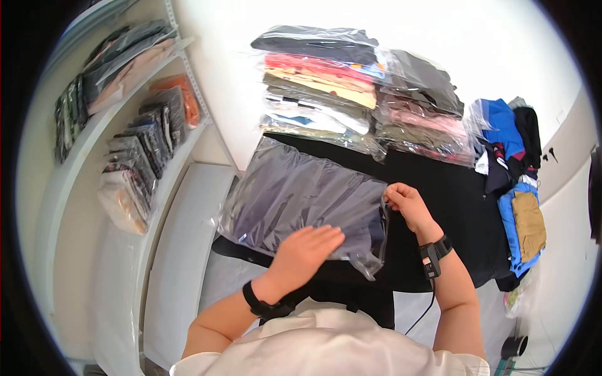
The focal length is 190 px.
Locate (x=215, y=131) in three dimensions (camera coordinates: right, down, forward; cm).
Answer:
(-56.2, -37.4, 99.5)

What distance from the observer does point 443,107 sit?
0.373m

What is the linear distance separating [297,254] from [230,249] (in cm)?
18.2

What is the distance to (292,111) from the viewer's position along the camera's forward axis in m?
0.474

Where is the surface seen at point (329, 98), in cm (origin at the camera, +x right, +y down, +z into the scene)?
(4.5, -23.6, 42.8)

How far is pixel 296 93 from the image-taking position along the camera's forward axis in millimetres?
431

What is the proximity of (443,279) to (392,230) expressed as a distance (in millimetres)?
242

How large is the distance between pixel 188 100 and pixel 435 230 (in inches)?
38.60

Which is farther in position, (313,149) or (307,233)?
(313,149)

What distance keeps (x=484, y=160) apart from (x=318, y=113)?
66.8 cm

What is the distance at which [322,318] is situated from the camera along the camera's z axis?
0.312 m

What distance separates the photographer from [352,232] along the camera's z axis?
348 mm

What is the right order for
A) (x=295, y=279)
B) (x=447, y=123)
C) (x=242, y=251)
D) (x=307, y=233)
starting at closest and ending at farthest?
(x=295, y=279) → (x=307, y=233) → (x=242, y=251) → (x=447, y=123)

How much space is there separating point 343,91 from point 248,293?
0.470 metres

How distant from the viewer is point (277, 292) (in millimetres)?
297

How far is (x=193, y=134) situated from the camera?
73.3 cm

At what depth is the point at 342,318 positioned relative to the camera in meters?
0.308

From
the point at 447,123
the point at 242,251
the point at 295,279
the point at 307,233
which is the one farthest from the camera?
the point at 447,123

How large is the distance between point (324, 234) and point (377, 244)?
0.115 m

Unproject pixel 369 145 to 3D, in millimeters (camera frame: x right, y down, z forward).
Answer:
(164, -139, 511)

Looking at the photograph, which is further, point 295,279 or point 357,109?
point 357,109

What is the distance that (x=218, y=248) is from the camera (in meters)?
0.403
